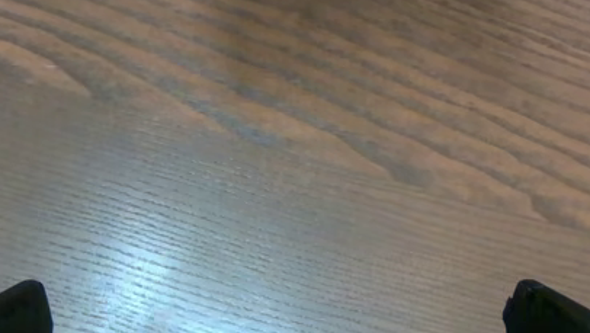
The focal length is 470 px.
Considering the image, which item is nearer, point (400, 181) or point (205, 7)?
point (205, 7)

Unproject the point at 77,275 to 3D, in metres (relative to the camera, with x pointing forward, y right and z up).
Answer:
(0.245, -0.114, -0.057)

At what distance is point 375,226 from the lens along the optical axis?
259mm

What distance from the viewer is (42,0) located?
0.226 metres

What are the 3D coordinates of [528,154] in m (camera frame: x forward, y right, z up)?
(0.264, 0.128, 0.007)

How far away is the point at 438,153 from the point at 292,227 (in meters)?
0.088

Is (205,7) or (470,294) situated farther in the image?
(470,294)

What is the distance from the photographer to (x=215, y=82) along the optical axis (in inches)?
9.46

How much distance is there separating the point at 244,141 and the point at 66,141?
0.301ft

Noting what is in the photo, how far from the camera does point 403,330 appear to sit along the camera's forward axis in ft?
0.881

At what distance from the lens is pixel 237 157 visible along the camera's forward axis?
0.247 meters

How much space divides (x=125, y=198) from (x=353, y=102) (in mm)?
129

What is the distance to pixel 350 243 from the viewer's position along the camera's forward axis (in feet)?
0.850

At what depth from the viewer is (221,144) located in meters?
0.245

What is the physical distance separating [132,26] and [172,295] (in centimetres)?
14.2

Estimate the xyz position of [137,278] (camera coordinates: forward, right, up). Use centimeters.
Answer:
(24.9, -8.4, -5.9)

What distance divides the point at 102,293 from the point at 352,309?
13.4 centimetres

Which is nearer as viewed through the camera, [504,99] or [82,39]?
[82,39]

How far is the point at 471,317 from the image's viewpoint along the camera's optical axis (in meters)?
0.272

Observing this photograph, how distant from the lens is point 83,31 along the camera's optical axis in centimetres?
23.0

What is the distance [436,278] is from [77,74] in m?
0.220
